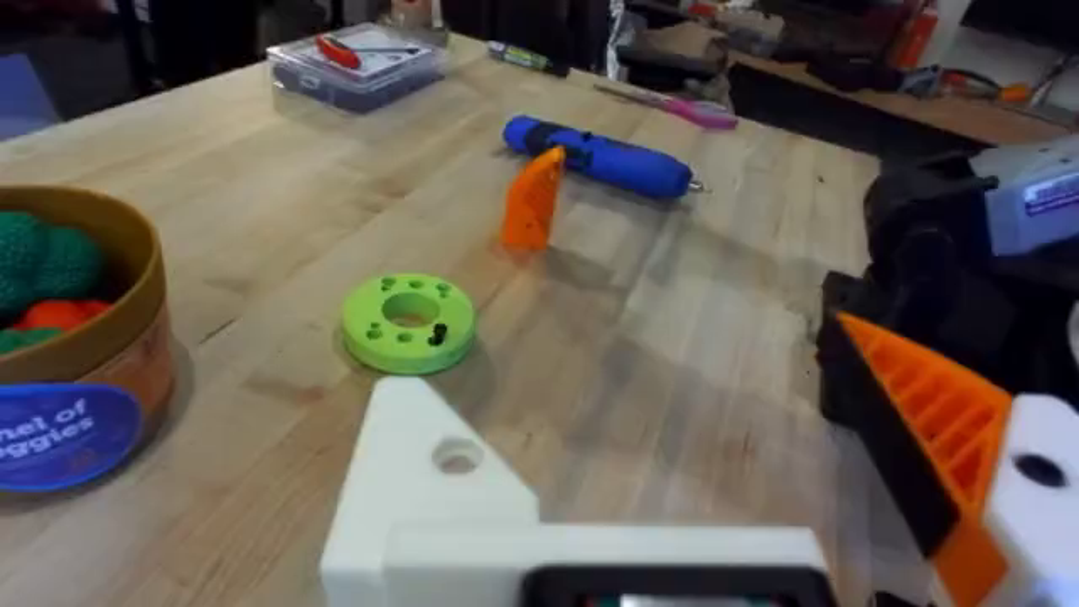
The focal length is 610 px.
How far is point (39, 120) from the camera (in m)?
1.325
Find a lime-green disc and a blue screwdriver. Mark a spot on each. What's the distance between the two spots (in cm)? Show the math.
Lime-green disc: pixel (410, 312), depth ≈ 43.1 cm
Blue screwdriver: pixel (638, 169), depth ≈ 62.2 cm
Gap in the image plane ≈ 24.0 cm
Depth gap = 62.2 - 43.1 = 19.1 cm
Straight-line distance = √(gap in the image plane² + depth gap²) = √(24.0² + 19.1²) = 30.7 cm
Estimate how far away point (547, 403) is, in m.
0.391
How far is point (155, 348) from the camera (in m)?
0.292
